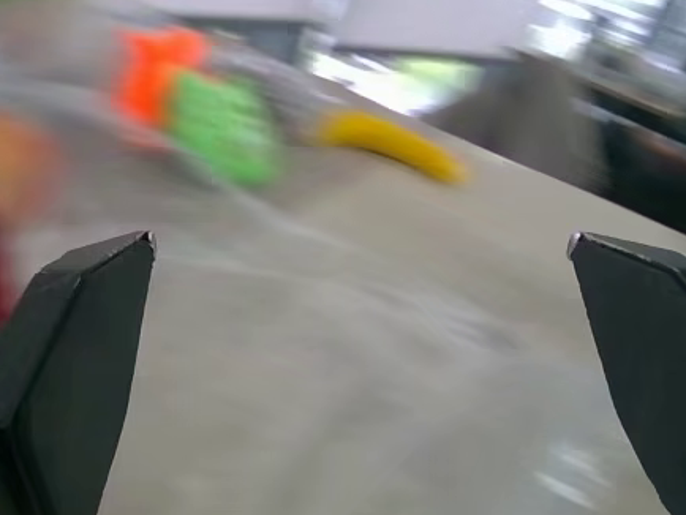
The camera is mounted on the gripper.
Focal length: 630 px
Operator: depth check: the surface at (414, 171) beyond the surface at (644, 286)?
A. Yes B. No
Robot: A
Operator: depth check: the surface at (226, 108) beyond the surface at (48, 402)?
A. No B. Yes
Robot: B
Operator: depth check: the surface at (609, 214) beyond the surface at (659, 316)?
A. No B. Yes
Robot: B
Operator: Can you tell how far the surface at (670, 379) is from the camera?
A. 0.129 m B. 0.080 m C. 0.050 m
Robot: B
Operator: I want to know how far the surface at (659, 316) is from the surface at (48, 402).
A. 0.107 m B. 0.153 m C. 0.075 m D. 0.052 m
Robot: C
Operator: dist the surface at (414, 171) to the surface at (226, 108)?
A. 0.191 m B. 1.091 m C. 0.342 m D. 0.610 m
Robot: A
